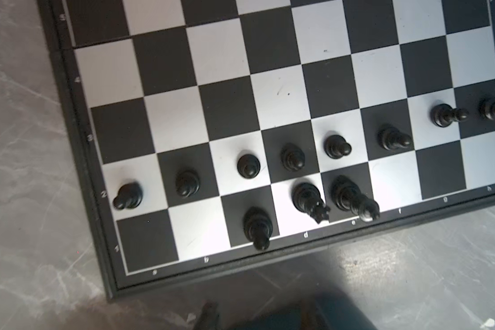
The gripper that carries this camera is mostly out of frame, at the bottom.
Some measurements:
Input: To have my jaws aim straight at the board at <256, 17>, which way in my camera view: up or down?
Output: Up
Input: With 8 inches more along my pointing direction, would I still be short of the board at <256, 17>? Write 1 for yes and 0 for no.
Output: 0
